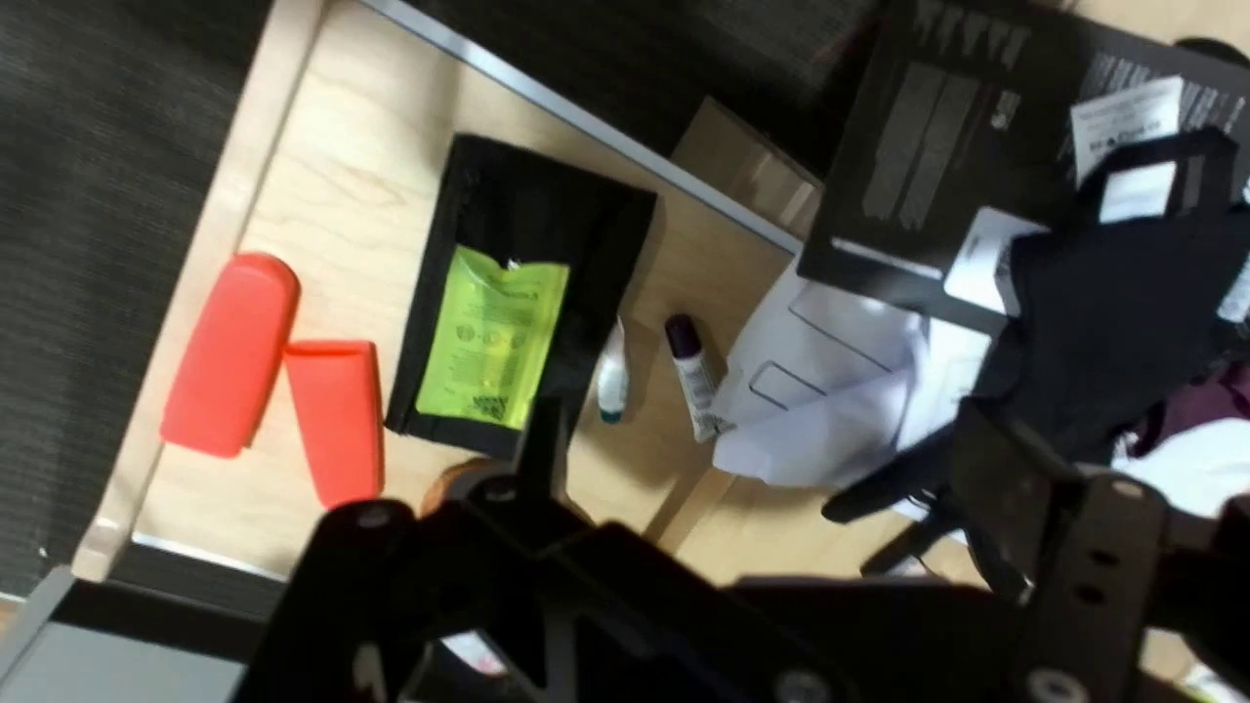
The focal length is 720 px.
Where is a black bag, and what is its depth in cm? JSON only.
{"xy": [558, 206], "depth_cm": 35.1}
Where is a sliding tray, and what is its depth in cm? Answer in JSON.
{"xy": [342, 186], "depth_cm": 34.8}
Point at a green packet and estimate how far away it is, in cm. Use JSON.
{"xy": [493, 338], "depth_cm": 37.2}
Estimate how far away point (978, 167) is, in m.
0.293
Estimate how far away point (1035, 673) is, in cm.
7.2
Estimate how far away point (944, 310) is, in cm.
30.8
